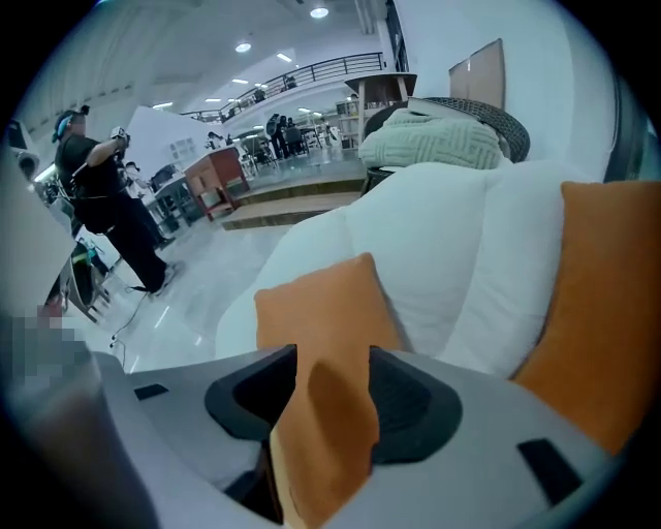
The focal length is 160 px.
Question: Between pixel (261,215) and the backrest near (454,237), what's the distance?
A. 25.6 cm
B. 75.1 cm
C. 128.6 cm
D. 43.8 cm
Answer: C. 128.6 cm

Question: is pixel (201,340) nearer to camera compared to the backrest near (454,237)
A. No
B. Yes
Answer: A. No

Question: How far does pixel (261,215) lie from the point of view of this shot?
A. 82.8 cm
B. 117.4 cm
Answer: B. 117.4 cm

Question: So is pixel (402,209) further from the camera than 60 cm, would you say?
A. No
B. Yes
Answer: A. No

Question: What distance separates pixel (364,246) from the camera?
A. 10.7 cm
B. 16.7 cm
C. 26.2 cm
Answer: C. 26.2 cm

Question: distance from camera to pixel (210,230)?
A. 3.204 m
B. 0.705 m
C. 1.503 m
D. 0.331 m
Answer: C. 1.503 m

